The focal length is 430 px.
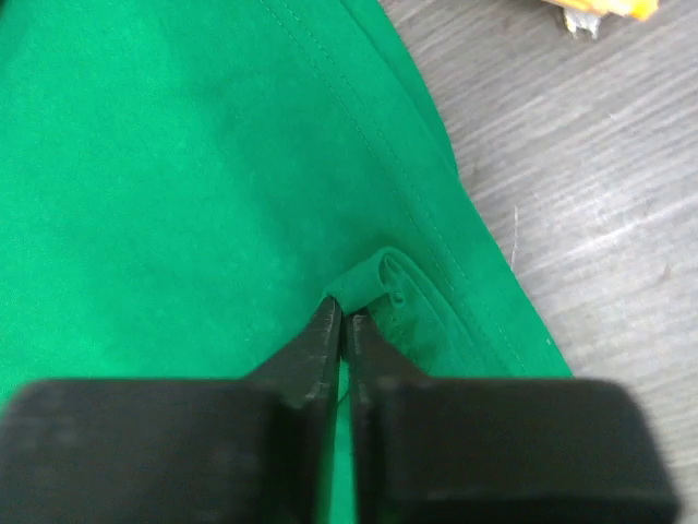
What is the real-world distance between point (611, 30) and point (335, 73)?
0.09 metres

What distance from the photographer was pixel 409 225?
0.499ft

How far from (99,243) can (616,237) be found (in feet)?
0.67

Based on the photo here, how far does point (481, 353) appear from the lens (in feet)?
0.49

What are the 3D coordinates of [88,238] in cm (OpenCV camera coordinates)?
(-11.4, -1.0, 18.5)

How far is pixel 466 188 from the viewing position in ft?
0.49

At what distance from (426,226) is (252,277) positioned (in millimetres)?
73

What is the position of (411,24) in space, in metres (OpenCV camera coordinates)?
(0.021, -0.080, 0.144)

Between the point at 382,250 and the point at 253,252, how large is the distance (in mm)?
53

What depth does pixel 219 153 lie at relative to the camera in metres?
0.17

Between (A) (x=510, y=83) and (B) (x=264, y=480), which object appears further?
(A) (x=510, y=83)

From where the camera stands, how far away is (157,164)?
171mm

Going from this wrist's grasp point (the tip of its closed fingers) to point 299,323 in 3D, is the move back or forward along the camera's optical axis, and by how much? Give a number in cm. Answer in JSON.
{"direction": "forward", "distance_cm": 2.4}

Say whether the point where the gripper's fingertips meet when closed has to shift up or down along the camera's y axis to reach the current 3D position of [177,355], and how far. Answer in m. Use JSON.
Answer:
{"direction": "down", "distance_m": 0.024}

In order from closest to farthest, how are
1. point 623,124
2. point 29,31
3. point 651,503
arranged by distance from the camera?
point 651,503
point 623,124
point 29,31

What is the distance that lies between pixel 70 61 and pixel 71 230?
0.07m

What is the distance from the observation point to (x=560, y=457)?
1.22 inches

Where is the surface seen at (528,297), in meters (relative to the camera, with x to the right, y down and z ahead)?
(0.064, 0.013, 0.154)

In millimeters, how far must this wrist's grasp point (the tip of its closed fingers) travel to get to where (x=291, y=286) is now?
30

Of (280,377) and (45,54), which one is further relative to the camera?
(45,54)

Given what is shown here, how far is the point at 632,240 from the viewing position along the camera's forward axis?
0.14 meters

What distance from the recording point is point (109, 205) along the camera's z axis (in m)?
0.18

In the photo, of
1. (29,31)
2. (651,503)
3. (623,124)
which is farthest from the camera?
(29,31)

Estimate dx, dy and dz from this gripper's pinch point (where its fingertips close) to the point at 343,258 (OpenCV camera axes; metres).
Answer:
(0.000, -0.019, 0.014)

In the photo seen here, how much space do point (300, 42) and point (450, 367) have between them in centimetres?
12.6

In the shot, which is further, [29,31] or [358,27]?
[29,31]

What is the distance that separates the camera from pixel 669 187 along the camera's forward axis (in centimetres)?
13.8
